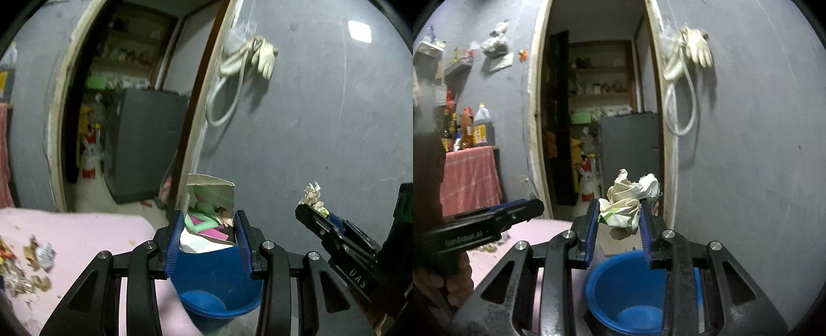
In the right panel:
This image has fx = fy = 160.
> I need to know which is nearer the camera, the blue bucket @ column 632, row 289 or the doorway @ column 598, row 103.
The blue bucket
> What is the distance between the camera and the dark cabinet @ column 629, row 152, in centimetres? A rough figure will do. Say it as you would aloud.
One hundred fifteen centimetres
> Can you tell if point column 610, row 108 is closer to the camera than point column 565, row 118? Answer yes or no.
No
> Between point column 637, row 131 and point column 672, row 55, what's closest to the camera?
Point column 672, row 55
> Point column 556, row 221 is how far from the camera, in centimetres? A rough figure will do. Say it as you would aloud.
Forty centimetres
